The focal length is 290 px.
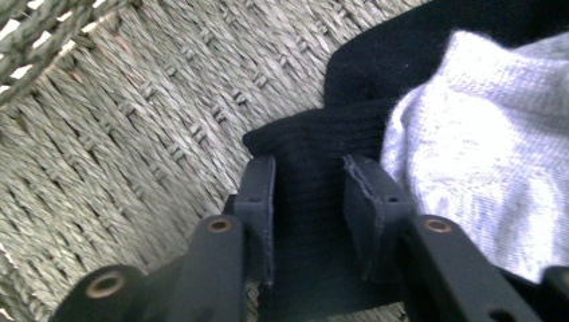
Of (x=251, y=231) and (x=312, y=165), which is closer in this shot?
(x=251, y=231)

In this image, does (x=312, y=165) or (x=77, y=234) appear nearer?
(x=312, y=165)

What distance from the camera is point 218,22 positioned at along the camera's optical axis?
0.11m

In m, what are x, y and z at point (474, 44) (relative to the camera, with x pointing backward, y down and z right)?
(-0.086, -0.034, 0.057)

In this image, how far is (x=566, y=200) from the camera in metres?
0.09

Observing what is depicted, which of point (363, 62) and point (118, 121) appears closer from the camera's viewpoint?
point (363, 62)

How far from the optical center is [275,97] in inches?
4.36

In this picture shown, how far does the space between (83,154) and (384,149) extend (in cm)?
11.4

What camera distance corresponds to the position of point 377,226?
70mm

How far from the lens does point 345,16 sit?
10.8cm

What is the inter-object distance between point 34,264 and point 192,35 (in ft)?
0.37

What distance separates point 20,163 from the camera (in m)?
0.12

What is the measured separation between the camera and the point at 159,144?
0.374 ft

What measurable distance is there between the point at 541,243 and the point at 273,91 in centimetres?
9.9

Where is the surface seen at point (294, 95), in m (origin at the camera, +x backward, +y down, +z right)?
(-0.110, -0.024, 0.004)

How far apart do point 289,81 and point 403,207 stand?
64 mm

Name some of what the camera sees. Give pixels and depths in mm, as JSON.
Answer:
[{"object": "basket floor", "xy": [134, 134], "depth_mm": 114}, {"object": "pale grey sock", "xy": [483, 154], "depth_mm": 91}, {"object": "black sock", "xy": [302, 141], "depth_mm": 92}]

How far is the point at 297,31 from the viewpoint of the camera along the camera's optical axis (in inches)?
4.29
